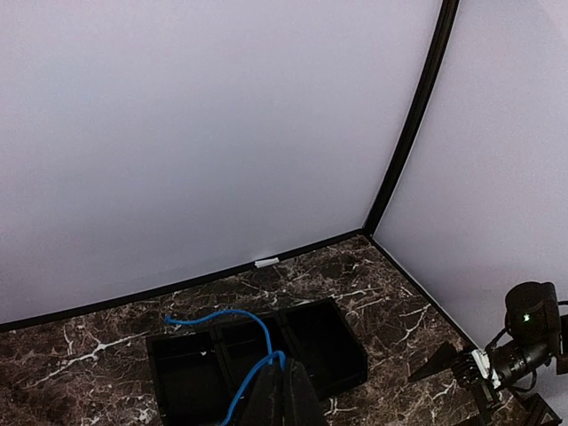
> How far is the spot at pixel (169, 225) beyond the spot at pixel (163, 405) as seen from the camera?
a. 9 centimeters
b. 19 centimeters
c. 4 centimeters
b.
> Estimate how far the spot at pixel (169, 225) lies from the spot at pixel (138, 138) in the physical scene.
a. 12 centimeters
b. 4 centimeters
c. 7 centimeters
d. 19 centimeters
d.
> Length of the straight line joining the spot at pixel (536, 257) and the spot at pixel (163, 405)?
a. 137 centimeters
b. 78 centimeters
b.
